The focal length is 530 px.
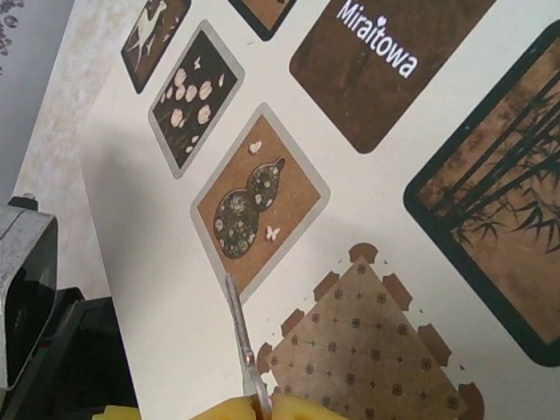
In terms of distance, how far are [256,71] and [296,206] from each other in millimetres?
44

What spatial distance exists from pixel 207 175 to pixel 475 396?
91mm

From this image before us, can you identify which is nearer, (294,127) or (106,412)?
(294,127)

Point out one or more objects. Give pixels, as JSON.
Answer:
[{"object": "key", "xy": [243, 350]}]

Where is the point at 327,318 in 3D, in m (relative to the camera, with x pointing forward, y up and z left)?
(0.103, -0.021, -0.009)

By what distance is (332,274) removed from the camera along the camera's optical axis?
0.10m

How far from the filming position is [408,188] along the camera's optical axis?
0.316 feet

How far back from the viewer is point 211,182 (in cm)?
14.3

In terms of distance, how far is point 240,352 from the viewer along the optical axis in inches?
4.33

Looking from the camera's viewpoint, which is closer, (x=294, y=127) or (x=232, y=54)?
(x=294, y=127)

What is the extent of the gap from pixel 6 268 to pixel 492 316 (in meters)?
0.12

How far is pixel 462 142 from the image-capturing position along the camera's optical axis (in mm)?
90

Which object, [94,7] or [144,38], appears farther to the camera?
[94,7]

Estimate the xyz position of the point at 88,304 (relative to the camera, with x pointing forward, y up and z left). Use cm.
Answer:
(21.2, -3.9, 7.9)

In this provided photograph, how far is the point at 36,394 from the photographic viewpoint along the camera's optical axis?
0.17 m

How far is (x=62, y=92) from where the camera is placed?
534 millimetres

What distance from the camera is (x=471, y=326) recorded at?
8.1cm
